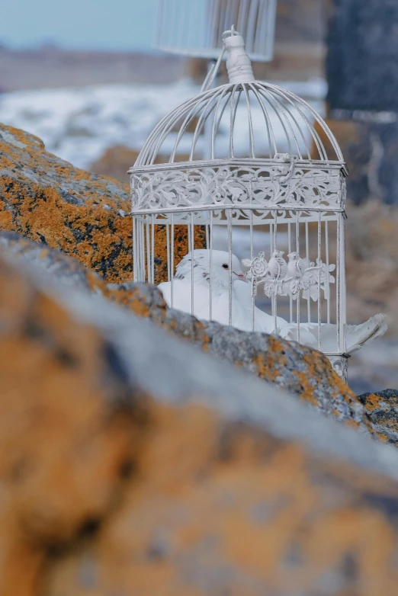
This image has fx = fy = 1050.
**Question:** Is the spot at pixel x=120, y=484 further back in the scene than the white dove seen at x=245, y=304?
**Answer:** no

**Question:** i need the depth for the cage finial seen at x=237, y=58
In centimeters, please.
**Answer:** ~125.1 centimeters

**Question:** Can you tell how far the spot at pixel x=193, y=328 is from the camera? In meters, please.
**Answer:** ~0.787 meters

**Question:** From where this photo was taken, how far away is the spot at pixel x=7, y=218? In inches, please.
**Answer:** ~46.7 inches

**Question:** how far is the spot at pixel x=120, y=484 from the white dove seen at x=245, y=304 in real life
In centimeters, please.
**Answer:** ~64.1 centimeters

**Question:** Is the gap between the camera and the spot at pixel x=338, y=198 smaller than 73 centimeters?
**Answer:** no

